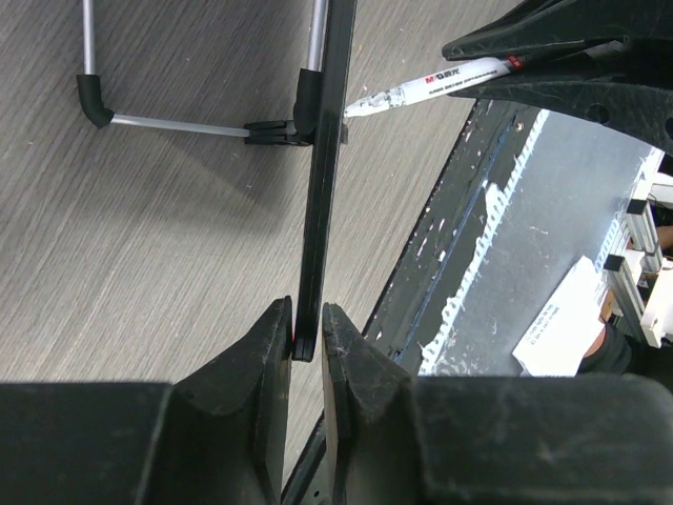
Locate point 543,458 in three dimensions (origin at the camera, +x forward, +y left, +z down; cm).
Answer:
(3.2, -1.4, 1.4)

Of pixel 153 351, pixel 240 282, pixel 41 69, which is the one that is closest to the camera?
pixel 41 69

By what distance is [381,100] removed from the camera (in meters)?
0.21

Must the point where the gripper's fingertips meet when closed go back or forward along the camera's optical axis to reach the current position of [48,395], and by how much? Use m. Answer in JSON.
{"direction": "back", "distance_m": 0.116}

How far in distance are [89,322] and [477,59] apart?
9.61 inches

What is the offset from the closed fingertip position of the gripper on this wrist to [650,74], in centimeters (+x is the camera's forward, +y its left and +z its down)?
(1.3, -11.9, -8.1)

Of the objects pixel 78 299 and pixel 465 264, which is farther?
pixel 465 264

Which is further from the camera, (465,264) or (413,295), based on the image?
(465,264)

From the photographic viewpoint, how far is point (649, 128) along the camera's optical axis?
16.2 cm

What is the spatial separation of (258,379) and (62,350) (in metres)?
0.22

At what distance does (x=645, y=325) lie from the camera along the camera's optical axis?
3.253 ft

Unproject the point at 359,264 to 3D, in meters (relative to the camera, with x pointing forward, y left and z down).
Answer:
(0.394, -0.019, 0.010)

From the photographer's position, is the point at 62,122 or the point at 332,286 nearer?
the point at 62,122

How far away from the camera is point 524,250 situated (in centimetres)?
59.8

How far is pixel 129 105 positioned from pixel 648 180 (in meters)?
0.96

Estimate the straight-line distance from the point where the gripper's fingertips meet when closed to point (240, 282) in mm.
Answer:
175

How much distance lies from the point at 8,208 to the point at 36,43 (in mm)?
80

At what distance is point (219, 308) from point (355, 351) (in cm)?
22.7

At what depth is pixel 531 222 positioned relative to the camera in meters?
0.60

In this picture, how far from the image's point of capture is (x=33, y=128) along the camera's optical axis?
21.4cm

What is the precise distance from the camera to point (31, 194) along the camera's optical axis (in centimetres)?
21.9

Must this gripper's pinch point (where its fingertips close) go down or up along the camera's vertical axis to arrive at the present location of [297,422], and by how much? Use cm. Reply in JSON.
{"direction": "down", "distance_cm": 12.5}

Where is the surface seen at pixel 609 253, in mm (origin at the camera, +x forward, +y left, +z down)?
(825, -482, 1)

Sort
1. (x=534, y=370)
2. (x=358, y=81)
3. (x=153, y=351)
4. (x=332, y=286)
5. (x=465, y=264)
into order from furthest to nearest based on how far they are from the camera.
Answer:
(x=534, y=370), (x=465, y=264), (x=332, y=286), (x=358, y=81), (x=153, y=351)

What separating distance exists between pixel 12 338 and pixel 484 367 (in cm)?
52.0

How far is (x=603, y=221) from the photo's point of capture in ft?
2.54

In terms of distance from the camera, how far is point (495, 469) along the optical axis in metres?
0.03
